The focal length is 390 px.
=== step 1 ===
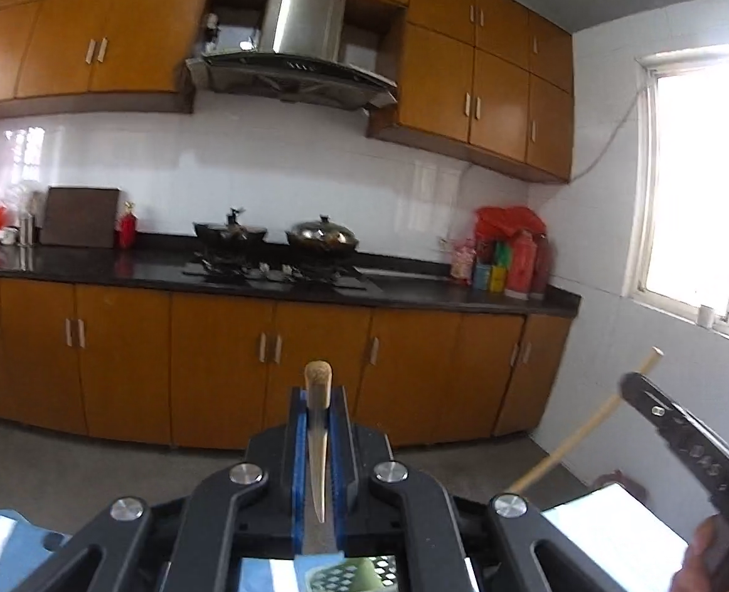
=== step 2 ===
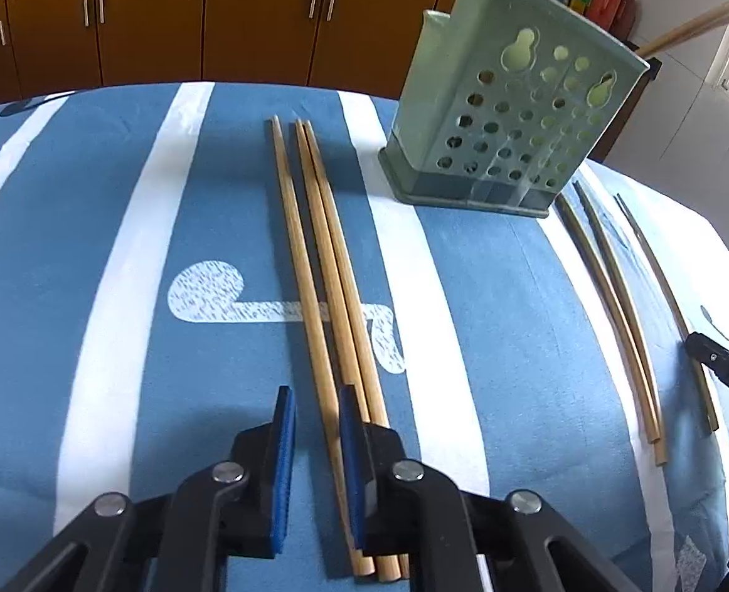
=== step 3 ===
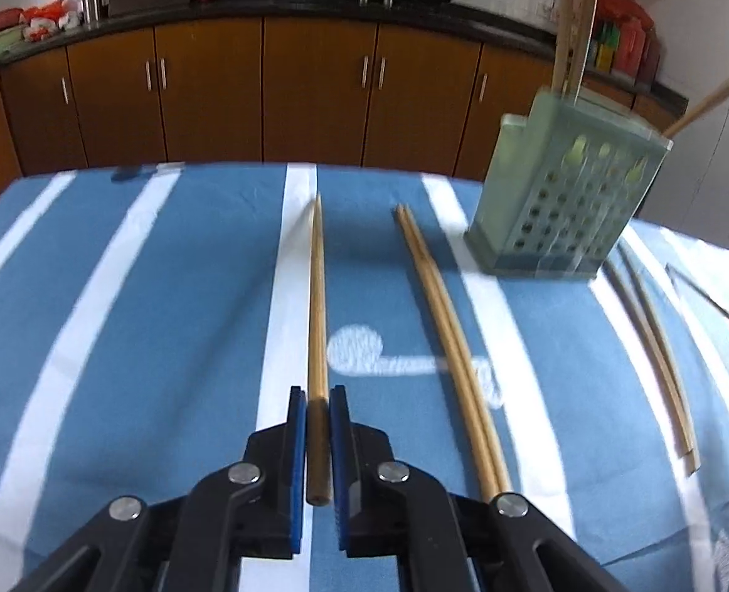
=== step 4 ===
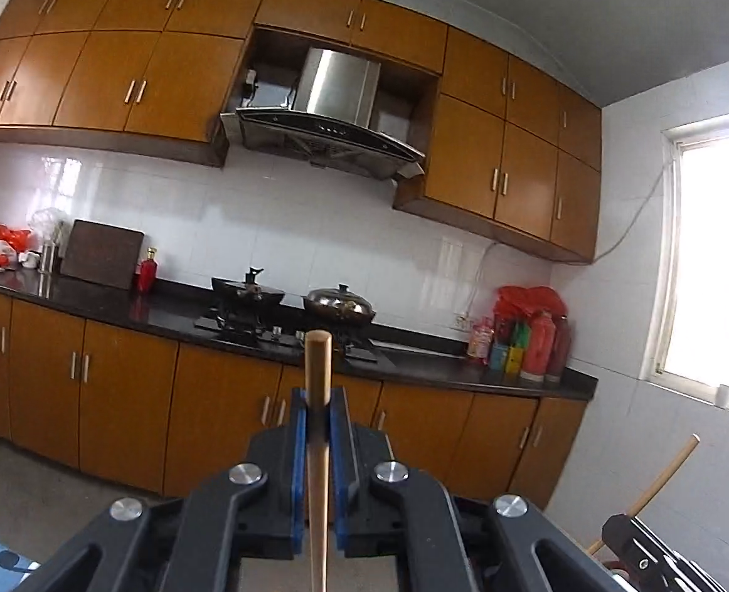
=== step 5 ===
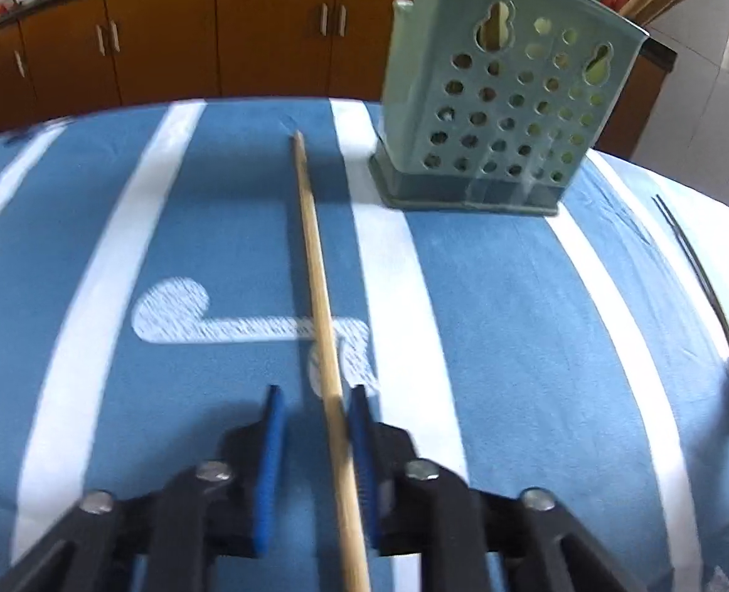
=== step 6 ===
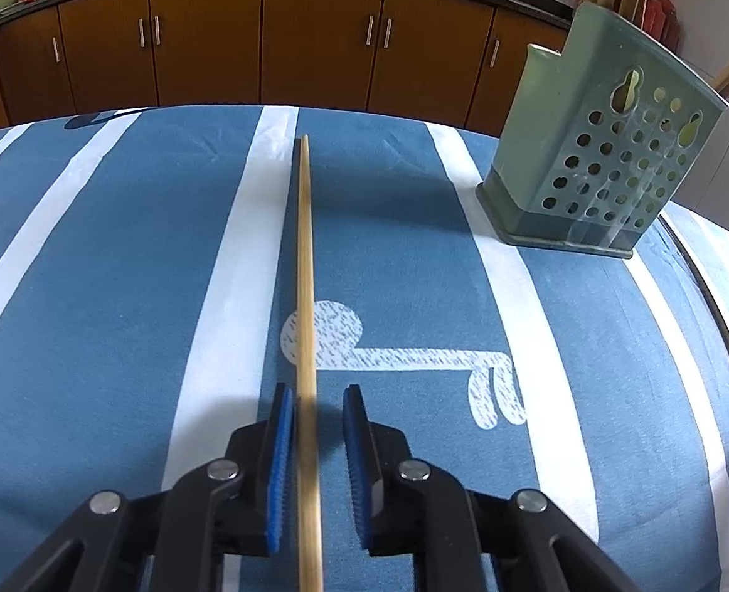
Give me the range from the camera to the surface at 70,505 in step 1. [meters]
0.89m, roughly.

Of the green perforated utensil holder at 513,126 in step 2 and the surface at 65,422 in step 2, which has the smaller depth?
The surface at 65,422 in step 2, it seems.

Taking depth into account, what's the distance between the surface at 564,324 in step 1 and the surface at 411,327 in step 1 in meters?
approx 0.91m

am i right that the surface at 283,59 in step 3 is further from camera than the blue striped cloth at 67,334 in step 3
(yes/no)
yes

